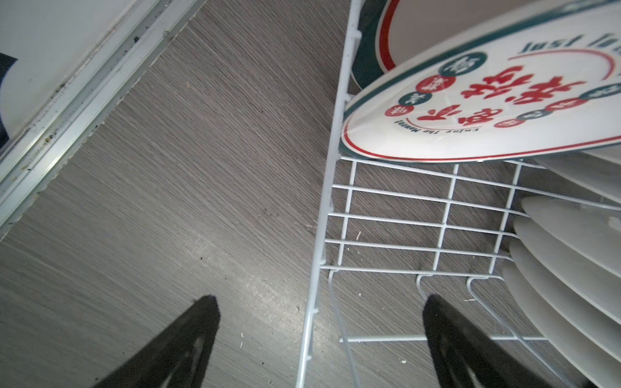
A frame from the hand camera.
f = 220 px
1. How far are the tips of the gripper jaws from the white plate at (566, 341)?
~23.4 cm
2. How far are the tips of the gripper jaws from the pale plate at (548, 249)?
~24.3 cm
